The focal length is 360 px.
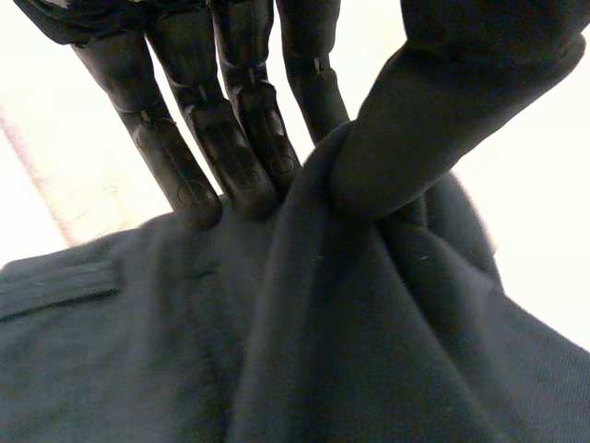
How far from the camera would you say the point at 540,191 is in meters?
0.623

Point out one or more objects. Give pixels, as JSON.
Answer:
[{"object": "dark garment", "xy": [323, 361]}]

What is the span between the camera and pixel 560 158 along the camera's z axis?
61.6cm
